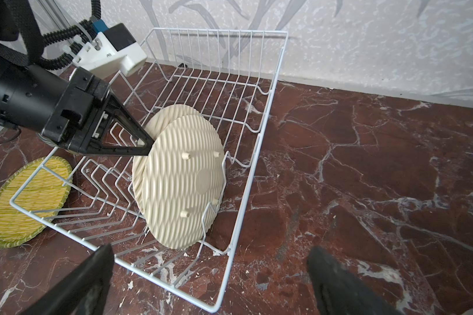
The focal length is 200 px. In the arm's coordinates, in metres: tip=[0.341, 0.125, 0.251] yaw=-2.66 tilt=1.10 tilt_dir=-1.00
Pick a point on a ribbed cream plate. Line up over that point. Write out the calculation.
Ribbed cream plate: at (186, 183)
Spot straight below the gripper: (231, 276)
Error right in the image ≈ -0.053 m
Error up in the image ≈ 0.095 m
Image right, in the arm's axes = (cos(yaw), sin(yaw)) = (cos(-2.66), sin(-2.66)) = (-0.886, -0.463)
Image up, in the arm's axes = (-sin(yaw), cos(yaw)) = (0.463, -0.886)
Move = error right × image right + error up × image up = -0.053 × (-0.886, -0.463) + 0.095 × (0.463, -0.886) = (0.091, -0.060) m
Target = tip + move = (0.341, 0.125) + (0.091, -0.060) = (0.432, 0.065) m
Length of the move = √(0.091² + (-0.060)²) = 0.109 m
Lined up before the move (within 0.02 m)? 0.109 ≥ 0.02, so no
